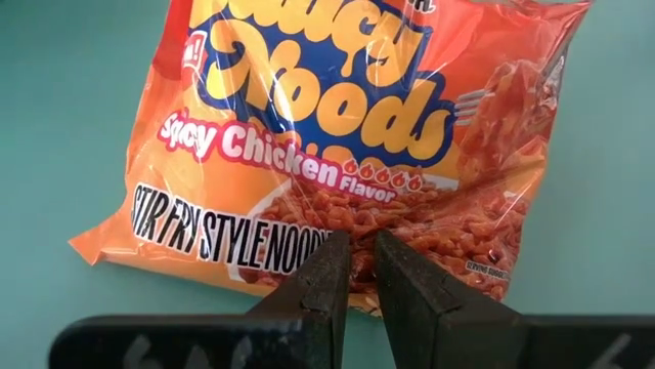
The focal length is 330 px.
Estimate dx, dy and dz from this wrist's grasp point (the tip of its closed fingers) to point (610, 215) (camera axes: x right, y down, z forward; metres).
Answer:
(0.098, -0.008, 0.017)

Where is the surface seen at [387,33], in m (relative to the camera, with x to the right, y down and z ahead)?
(0.016, -0.044, 0.093)

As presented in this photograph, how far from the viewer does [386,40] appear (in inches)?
3.67

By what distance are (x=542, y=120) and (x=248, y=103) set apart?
0.089 meters

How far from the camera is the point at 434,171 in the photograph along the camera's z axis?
0.316 ft

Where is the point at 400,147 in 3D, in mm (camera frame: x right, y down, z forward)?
(20, -12, 96)

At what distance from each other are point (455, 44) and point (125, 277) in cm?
12.5

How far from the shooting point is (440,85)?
93 millimetres

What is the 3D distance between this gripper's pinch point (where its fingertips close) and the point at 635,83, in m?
0.148

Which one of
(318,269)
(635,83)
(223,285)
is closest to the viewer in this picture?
(318,269)

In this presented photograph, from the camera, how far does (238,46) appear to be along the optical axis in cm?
9.5

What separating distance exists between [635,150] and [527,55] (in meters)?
0.084

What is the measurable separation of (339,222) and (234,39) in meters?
0.061

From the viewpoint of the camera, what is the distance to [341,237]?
3.87 inches

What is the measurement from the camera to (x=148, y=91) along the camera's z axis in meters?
0.103

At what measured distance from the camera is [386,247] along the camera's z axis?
9.2cm

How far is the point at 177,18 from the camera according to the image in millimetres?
103

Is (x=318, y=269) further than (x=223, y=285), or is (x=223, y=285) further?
(x=223, y=285)

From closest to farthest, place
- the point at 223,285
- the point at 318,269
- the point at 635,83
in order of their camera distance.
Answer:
the point at 318,269 < the point at 223,285 < the point at 635,83

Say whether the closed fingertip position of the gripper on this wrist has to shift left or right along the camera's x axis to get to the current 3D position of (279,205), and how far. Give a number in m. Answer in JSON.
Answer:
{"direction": "left", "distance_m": 0.025}

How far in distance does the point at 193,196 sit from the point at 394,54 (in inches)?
2.75

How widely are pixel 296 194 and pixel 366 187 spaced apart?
2.1 cm

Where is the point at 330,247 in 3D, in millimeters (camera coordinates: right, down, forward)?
(0, 16, 92)

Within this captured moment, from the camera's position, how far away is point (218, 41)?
0.306ft

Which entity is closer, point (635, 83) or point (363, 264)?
point (363, 264)

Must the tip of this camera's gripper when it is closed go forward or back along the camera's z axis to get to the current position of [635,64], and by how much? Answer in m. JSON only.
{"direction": "forward", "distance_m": 0.041}
